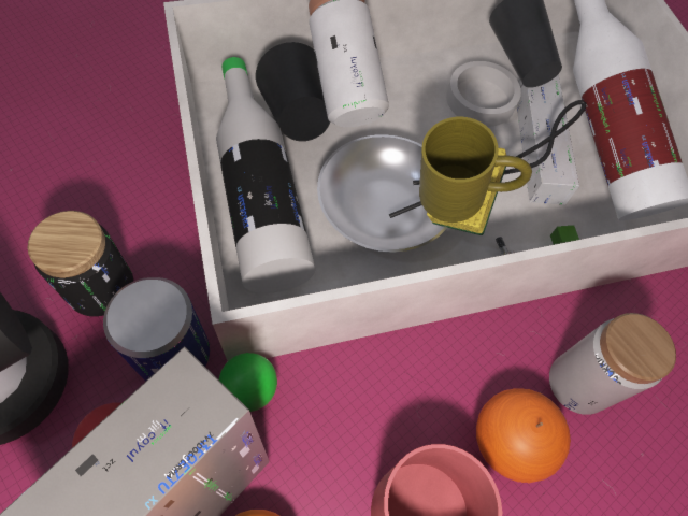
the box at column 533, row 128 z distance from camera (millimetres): 686
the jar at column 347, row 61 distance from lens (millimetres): 582
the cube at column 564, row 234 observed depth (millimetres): 641
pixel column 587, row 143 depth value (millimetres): 734
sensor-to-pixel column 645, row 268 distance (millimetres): 625
